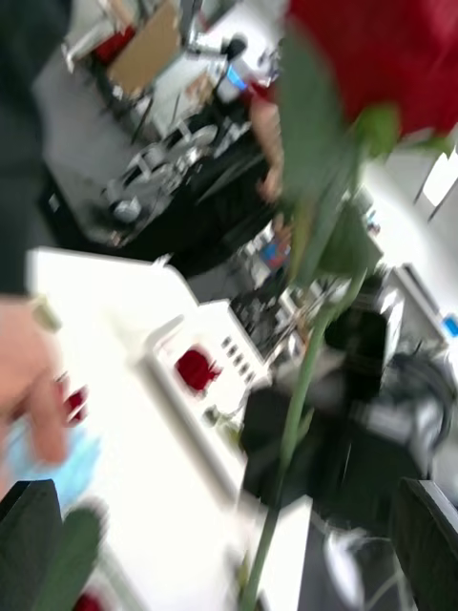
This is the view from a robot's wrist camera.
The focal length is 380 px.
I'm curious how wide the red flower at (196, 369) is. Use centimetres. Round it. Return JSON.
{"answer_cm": 7}
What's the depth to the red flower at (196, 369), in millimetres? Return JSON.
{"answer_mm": 693}
